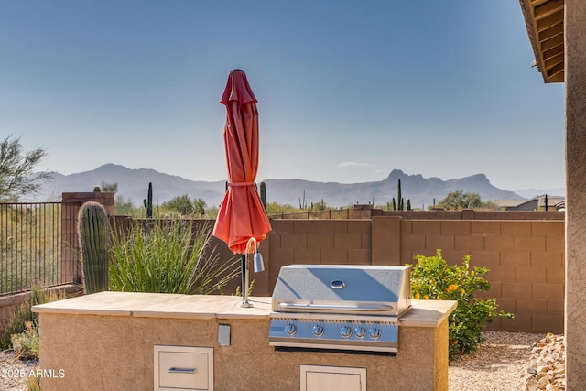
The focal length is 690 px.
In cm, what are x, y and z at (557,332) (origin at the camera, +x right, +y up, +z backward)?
(336, -175, -880)

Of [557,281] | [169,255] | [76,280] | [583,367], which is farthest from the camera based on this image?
[76,280]

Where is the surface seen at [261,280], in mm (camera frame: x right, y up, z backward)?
(-449, -1210, -9812)

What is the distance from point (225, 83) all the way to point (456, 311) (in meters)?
4.02

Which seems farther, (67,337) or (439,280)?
(439,280)

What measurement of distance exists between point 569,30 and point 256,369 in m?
2.73

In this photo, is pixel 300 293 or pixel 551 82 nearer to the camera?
pixel 300 293

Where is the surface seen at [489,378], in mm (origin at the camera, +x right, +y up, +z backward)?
(1839, -1715, -6469)

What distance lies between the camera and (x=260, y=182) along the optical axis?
19.3 metres

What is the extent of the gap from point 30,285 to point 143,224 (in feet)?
5.93

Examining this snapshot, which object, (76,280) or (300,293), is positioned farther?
(76,280)

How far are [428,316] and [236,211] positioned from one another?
5.04 feet

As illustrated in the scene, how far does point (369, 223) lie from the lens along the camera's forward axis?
9.50 meters

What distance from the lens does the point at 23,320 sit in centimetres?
875

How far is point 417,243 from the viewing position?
9336 mm

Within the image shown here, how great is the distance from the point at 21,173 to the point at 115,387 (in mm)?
13215

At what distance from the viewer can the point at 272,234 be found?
9.92 m

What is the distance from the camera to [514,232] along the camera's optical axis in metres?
8.96

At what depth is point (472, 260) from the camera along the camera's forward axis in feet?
29.9

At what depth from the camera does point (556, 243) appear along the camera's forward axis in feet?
28.9

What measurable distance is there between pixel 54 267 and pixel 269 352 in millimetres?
7308

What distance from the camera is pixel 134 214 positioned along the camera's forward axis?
11102 millimetres

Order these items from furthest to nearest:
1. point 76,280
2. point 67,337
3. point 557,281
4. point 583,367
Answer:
point 76,280 → point 557,281 → point 67,337 → point 583,367
